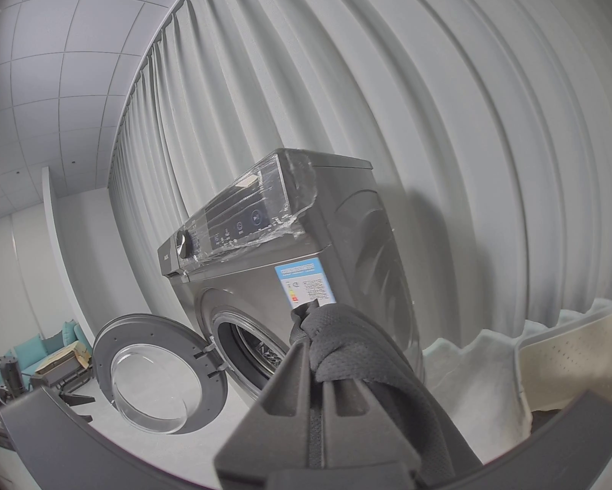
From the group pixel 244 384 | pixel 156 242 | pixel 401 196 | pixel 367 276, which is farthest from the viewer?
pixel 156 242

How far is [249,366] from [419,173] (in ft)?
2.709

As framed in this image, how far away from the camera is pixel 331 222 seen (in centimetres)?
23.9

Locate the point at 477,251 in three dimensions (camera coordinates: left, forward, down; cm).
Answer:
(-64.0, 59.0, 3.3)

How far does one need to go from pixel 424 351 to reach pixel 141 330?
3.498 feet

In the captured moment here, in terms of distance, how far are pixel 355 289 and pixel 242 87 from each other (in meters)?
1.043

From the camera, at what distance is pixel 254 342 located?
24.09 inches

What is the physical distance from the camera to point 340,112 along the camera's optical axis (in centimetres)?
60.3

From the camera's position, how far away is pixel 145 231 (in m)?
1.964

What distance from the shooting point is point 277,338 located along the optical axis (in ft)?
1.085

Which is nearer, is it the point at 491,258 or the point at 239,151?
the point at 491,258

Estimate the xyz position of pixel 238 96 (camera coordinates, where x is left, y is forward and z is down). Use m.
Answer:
(0.335, 0.778, -0.715)

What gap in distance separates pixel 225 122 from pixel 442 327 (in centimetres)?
145.1

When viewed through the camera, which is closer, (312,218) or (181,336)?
(312,218)

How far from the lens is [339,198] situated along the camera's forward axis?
0.914 ft

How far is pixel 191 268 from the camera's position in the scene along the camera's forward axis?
396 mm

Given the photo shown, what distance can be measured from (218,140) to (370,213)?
1011mm

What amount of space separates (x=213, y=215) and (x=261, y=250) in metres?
0.109

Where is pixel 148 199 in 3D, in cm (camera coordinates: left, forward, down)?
(160.6, 165.1, -44.1)

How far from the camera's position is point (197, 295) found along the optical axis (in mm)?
450

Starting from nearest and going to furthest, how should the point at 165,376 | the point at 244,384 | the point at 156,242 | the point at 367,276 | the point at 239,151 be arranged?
the point at 367,276 < the point at 165,376 < the point at 244,384 < the point at 239,151 < the point at 156,242

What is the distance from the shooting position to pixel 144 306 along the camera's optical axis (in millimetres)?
3094

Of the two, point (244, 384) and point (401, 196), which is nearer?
point (244, 384)
